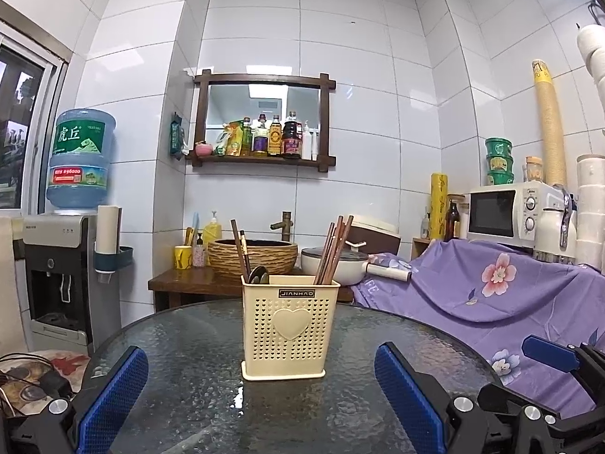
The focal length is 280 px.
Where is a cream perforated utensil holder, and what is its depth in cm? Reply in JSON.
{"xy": [289, 315], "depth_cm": 40.6}
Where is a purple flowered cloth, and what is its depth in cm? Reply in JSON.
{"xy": [482, 292], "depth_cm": 79.0}
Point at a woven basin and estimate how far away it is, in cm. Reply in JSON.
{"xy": [279, 256], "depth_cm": 110.3}
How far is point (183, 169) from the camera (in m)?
1.424
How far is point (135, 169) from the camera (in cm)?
105.4
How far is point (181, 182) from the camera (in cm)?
140.1
